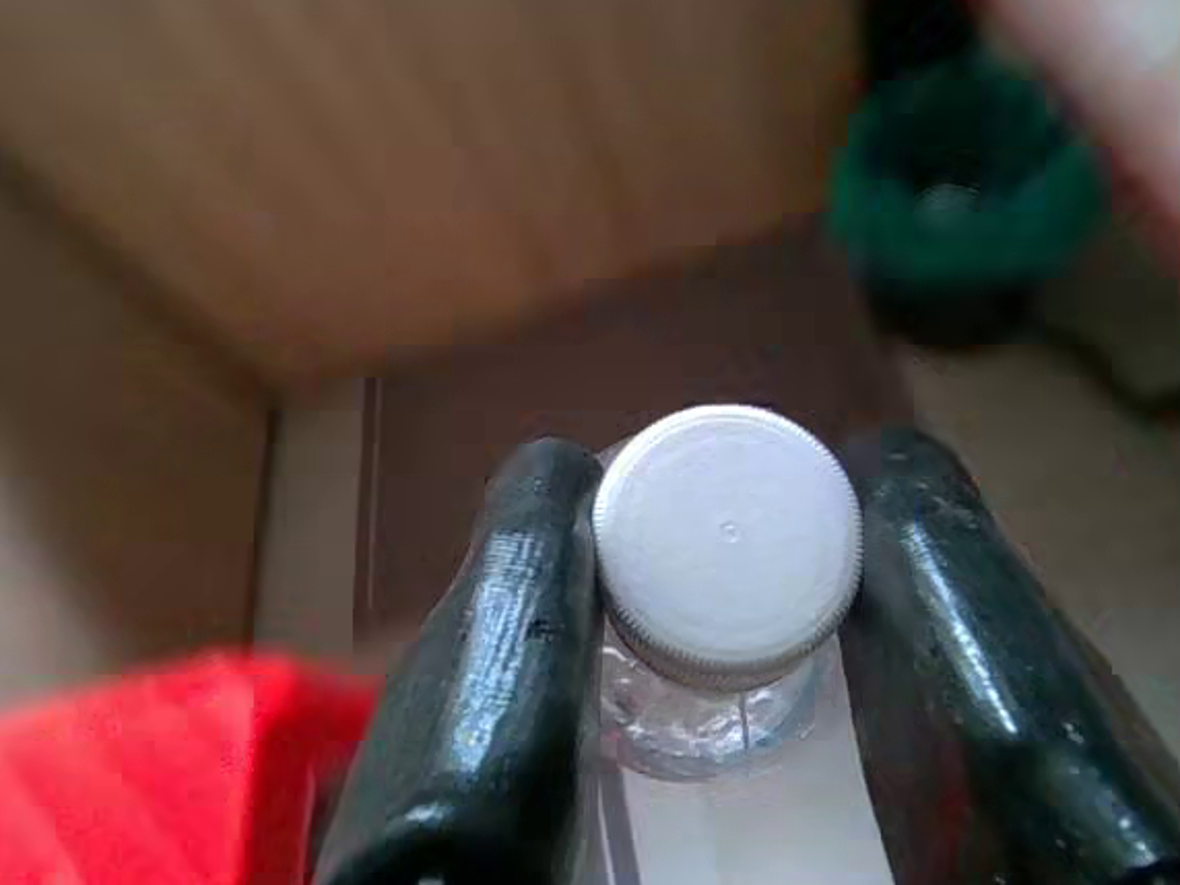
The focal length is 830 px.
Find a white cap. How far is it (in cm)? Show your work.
Pixel: (725, 510)
Edges: (727, 405), (727, 687)
Apparent size = 687 - 405 = 282 px
Real size ~ 2.9 cm
Depth = focal length * real size / apparent size = 830 * 2.9 / 282 = 8.5 cm
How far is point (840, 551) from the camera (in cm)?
8.1
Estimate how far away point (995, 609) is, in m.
0.065
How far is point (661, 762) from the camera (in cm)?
11.5
